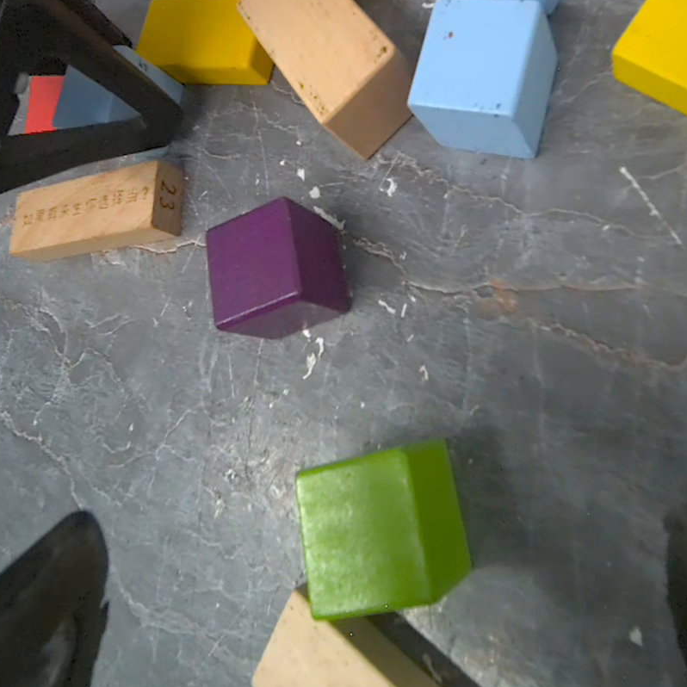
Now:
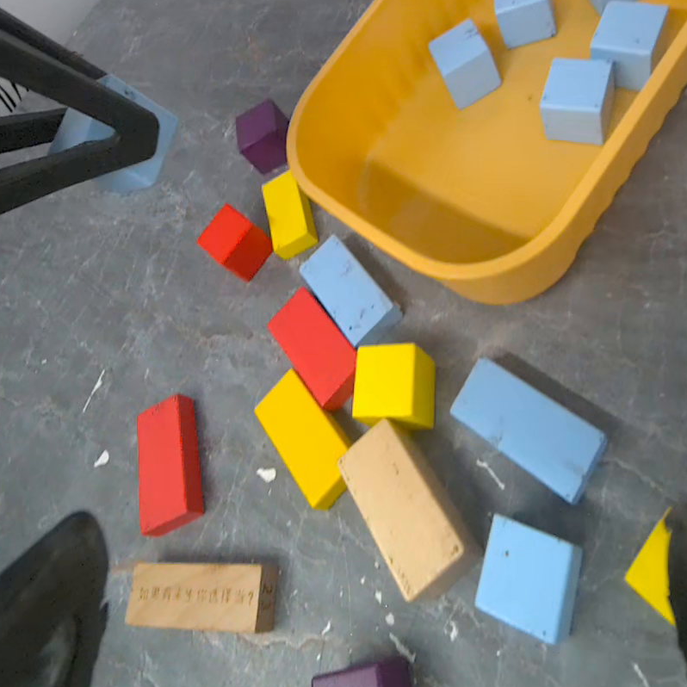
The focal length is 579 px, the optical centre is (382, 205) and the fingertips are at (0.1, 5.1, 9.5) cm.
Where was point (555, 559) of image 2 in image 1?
[514, 24]
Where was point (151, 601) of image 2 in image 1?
[36, 224]
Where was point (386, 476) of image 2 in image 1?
out of view
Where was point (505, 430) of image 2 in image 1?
out of view
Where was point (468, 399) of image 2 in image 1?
out of view
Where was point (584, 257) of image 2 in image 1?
out of view
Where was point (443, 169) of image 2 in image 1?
out of view
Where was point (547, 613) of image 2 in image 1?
[501, 85]
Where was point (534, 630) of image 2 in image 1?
[485, 113]
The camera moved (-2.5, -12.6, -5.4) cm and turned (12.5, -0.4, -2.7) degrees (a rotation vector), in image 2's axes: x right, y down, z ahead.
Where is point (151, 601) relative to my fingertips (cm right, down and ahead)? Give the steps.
In image 1: (36, 224)
Lens distortion: small, but non-square pixels can throw off triangulation
Estimated depth ≈ 27.4 cm
Right of the camera ≈ -11.0 cm
Down from the camera ≈ 17.5 cm
From the fingertips = (right, down, depth) - fingertips = (-11.0, 17.5, 27.4) - (0.1, 5.1, 9.5) = (-11.1, 12.4, 17.9) cm
Is that point where the fingertips would close? no
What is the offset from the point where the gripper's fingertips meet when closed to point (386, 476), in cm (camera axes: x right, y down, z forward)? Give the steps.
In image 1: out of view, so can't triangulate
Estimated depth ≈ 24.2 cm
Right of the camera ≈ 0.2 cm
Down from the camera ≈ 10.6 cm
From the fingertips = (right, down, depth) - fingertips = (0.2, 10.6, 24.2) - (0.1, 5.1, 9.5) = (0.1, 5.5, 14.7) cm
Is that point where the fingertips would close? no
